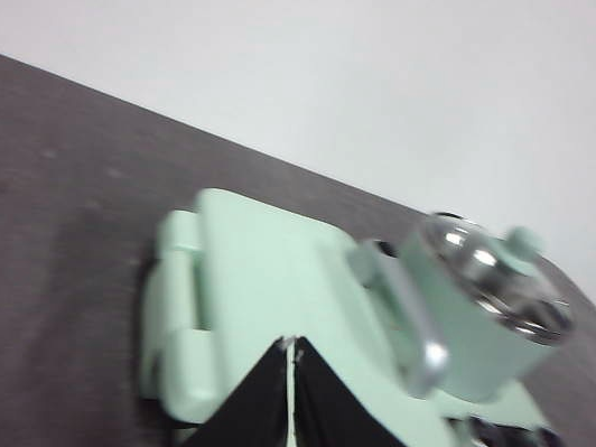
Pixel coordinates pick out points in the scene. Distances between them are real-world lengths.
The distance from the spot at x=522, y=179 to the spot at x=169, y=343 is 82.2 cm.
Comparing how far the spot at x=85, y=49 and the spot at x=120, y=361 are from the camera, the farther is the spot at x=85, y=49.
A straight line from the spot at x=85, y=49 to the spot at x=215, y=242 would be 41.4 cm long.
